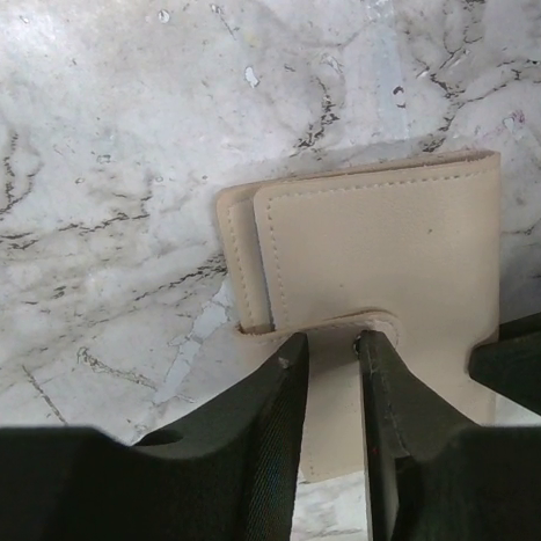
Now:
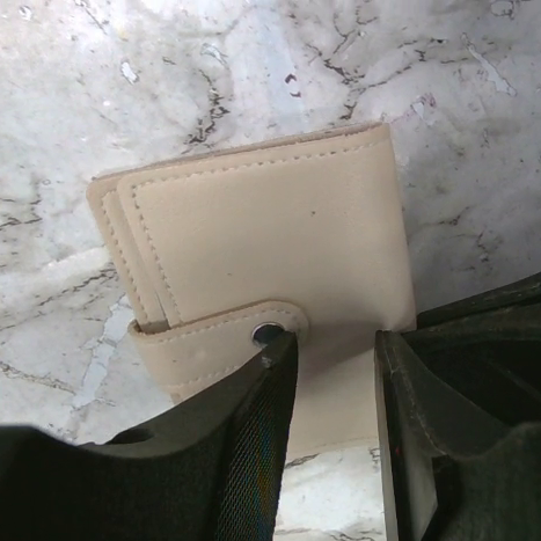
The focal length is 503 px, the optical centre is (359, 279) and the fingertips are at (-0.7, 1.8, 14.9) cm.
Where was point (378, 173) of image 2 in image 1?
[490, 197]
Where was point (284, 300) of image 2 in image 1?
[387, 311]
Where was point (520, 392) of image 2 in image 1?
out of view
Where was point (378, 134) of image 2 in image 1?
[493, 162]
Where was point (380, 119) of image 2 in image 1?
[475, 134]
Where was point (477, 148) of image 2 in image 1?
out of view
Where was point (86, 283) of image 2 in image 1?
[182, 279]
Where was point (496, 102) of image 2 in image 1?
out of view
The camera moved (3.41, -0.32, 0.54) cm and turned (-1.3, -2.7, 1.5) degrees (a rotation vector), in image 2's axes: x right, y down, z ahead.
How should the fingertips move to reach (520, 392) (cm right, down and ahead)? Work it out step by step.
Match in image 1: out of view, so can't triangulate
Depth ≈ 13.0 cm
Right of the camera = (x - centre x) · depth / focal length = (520 - 359) · 13.0 / 503 = 4.2 cm
Down from the camera = (y - centre y) · depth / focal length = (392 - 279) · 13.0 / 503 = 2.9 cm
Offset = (right, down, depth) - fingertips = (4.2, 2.9, 13.0) - (-0.7, 1.8, 14.9) = (4.9, 1.1, -1.9) cm
Between the fingers? maybe
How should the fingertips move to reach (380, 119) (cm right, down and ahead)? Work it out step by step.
Match in image 1: (475, 134)
Lens distortion: small
Without the rotation = (475, 134) rotated by (1.3, 2.7, -1.5) degrees = (497, 116)
Disparity in x = 497 - 380 = 117 px
Pixels from centre = 497 - 359 = 138 px
Depth = (focal length · move right - pixels from centre · move ahead) / disparity = (503 · 3.41 - 138 · 0.54) / 117 = (1715.23 - 74.52) / 117 = 1640.71 / 117 = 14.0 cm
Right of the camera = (x - centre x) · depth / focal length = (380 - 359) · 14.0 / 503 = 0.6 cm
Down from the camera = (y - centre y) · depth / focal length = (119 - 279) · 14.0 / 503 = -4.5 cm
Offset = (right, down, depth) - fingertips = (0.6, -4.5, 14.0) - (-0.7, 1.8, 14.9) = (1.3, -6.3, -0.9) cm
Between the fingers? no
